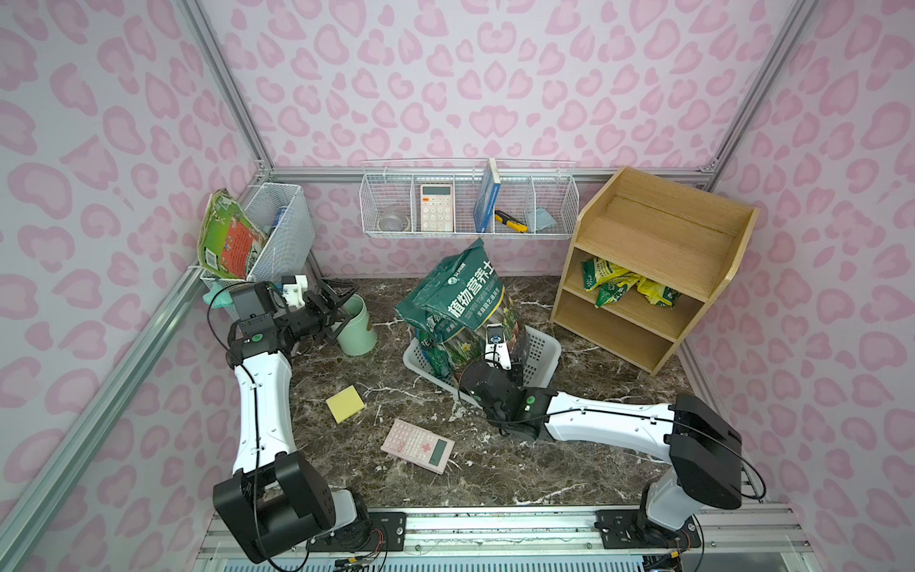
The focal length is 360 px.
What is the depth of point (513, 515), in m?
0.780
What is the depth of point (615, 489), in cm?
80.2
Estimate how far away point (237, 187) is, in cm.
86.5
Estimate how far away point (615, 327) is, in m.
1.066
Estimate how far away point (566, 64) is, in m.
0.800
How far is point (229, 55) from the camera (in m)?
0.774
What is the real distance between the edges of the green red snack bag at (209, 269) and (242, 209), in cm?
16.3
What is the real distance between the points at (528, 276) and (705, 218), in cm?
53.1
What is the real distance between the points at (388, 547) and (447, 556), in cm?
12.1
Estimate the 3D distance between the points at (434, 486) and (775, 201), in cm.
100.5
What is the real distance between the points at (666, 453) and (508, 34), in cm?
83.9
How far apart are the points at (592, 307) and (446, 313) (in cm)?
40.7
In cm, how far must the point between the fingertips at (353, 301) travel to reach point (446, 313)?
20.1
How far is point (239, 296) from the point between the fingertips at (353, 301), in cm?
22.5
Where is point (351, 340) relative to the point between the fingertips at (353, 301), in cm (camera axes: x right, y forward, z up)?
-8.3, 23.6, -10.8
